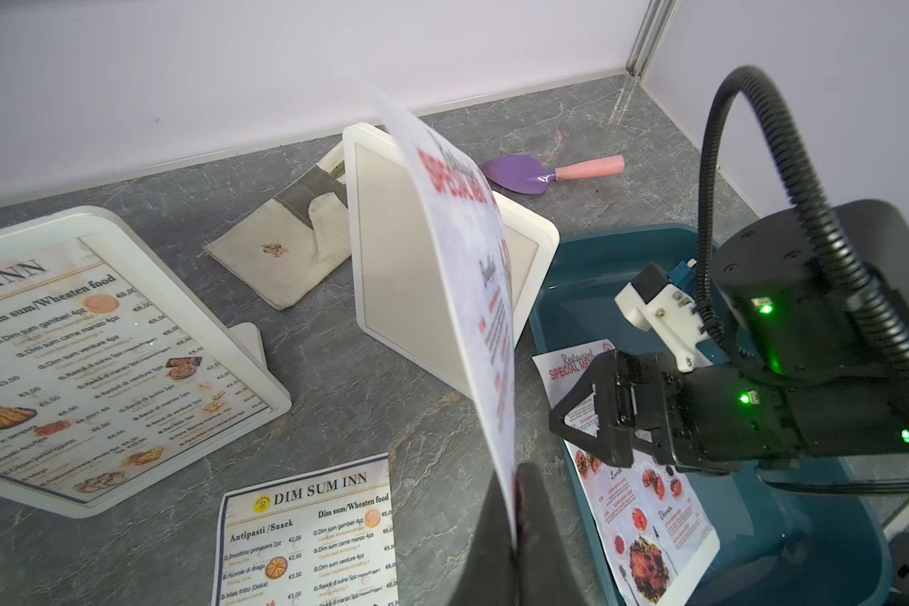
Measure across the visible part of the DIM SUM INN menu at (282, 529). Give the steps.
Real span ~ 14.5 cm
Edges: (218, 529), (392, 529)
Span in the image = 392 - 218 = 174 px
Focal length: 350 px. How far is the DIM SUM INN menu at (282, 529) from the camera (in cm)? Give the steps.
Depth = focal length * real span / span in the image = 350 * 14.5 / 174 = 29.2 cm
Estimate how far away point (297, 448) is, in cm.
33.7
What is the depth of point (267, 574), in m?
0.293
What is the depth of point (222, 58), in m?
0.436
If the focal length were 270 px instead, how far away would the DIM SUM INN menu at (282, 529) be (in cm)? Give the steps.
Depth = focal length * real span / span in the image = 270 * 14.5 / 174 = 22.5 cm
